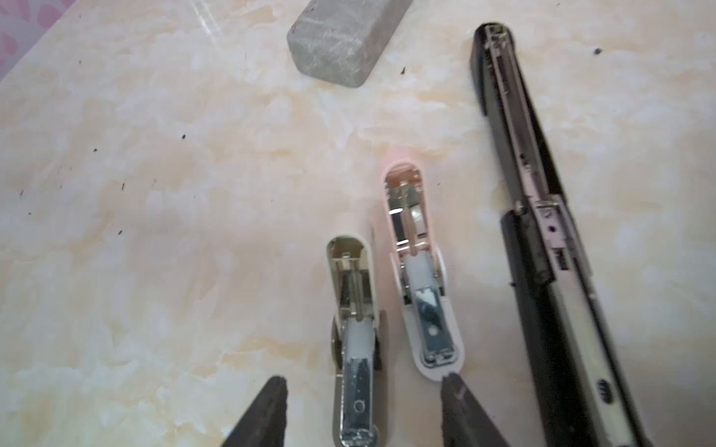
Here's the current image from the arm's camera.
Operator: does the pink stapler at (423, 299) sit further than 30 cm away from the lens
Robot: no
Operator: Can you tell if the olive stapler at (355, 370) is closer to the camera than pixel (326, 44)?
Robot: yes
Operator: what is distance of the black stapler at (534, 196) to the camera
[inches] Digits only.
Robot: 7.1
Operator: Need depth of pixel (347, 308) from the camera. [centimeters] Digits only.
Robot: 17.0
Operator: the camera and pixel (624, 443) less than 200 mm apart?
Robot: yes
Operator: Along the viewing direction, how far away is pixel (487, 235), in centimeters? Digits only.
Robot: 20.3
